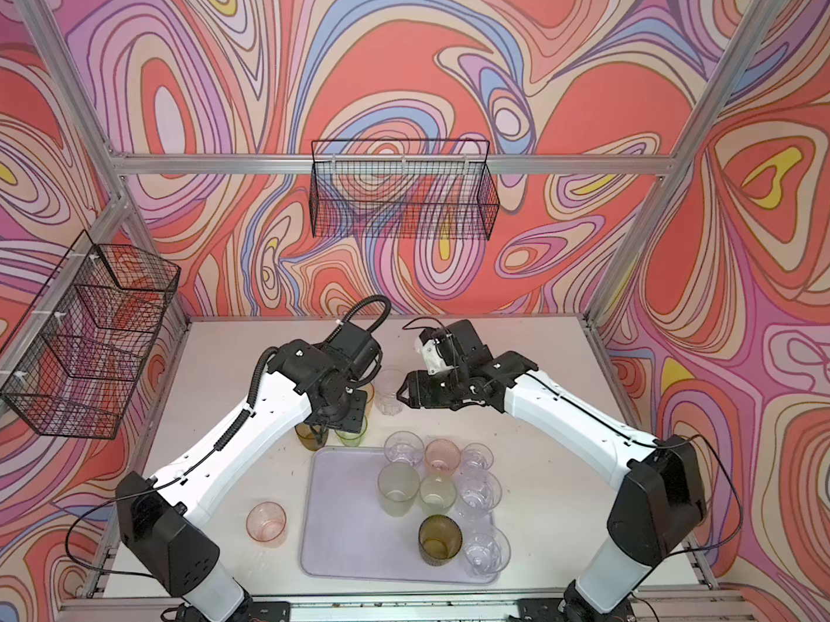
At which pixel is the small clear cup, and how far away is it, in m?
(475, 456), 0.898 m
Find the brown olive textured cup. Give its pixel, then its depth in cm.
(440, 538), 83.3 cm
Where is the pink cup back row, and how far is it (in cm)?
(442, 456), 92.3 cm
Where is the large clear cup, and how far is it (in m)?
(487, 548), 0.820 m
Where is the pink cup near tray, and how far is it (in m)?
(266, 522), 0.862 m
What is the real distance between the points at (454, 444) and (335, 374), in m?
0.459
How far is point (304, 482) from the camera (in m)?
0.920
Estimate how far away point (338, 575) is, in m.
0.806
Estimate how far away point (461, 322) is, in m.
0.669
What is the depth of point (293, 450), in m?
0.963
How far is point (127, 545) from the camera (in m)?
0.468
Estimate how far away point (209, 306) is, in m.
1.239
